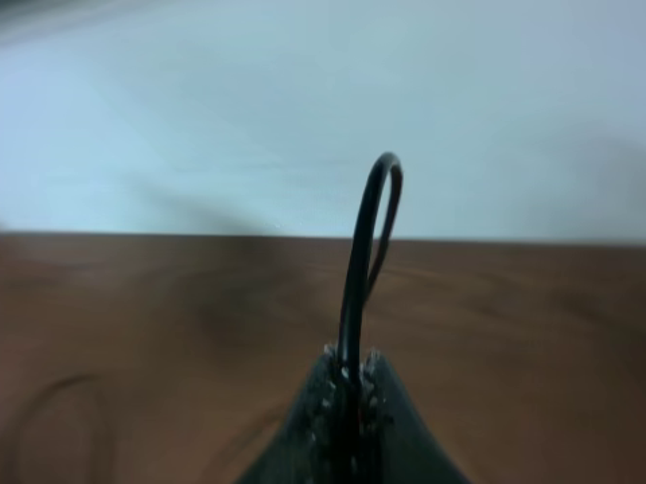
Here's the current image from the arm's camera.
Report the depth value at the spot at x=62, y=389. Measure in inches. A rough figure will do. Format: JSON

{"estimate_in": 25}

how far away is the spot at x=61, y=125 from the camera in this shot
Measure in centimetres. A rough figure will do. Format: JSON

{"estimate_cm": 60}

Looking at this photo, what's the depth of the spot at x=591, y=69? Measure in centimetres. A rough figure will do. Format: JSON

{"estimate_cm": 35}

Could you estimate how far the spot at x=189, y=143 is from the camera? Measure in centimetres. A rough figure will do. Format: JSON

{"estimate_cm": 55}

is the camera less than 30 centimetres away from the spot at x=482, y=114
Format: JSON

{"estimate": false}

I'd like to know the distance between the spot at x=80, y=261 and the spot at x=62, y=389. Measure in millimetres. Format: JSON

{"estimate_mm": 264}

